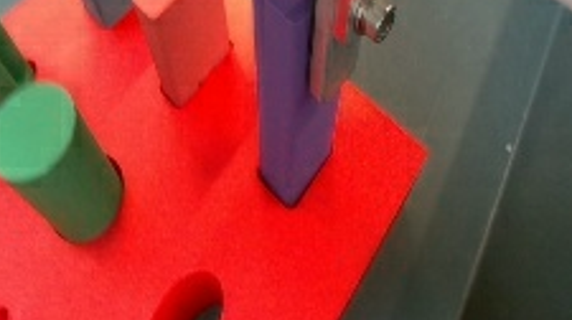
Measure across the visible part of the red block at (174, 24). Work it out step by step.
True size ≈ 4.1 cm
Endpoints: (145, 35), (224, 8)
Apparent size = √((224 - 145)² + (35 - 8)²) = 83 px
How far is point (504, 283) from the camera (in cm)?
19.8
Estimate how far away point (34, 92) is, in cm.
15.4
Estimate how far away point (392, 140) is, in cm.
20.2
